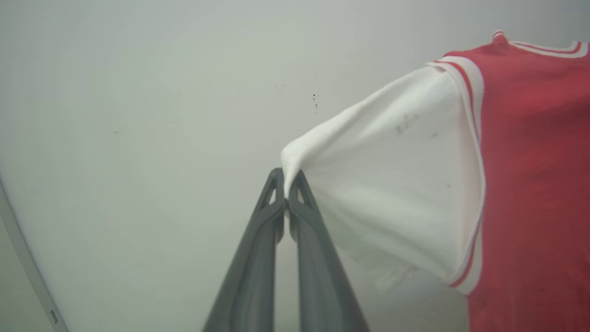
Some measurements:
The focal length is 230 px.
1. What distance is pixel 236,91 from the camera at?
559 mm
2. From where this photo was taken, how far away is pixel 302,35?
559 mm
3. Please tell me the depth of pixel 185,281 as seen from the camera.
584 mm
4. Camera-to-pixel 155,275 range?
578 mm
